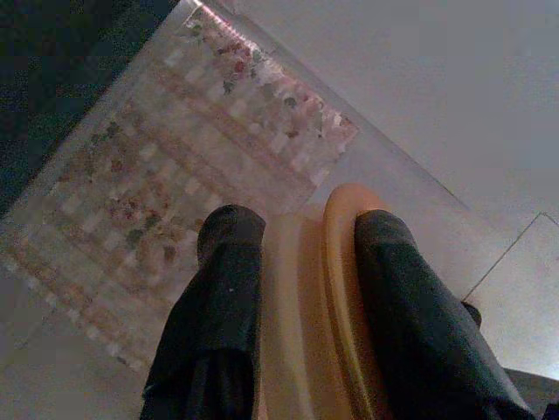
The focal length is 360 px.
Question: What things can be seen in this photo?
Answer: Patterned mat, tiled floor, pale wall, dark gripper fingers, tan object

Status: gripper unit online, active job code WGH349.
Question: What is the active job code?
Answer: The active job code is WGH349.

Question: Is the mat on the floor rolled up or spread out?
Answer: It is spread out flat on the floor.

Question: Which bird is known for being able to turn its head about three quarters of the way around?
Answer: Owls can turn their heads about three quarters of the way around.

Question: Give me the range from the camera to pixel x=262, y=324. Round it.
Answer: 7 cm

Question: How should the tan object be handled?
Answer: Keep a steady, gentle grip on both sides so it doesn't slip or get squashed.

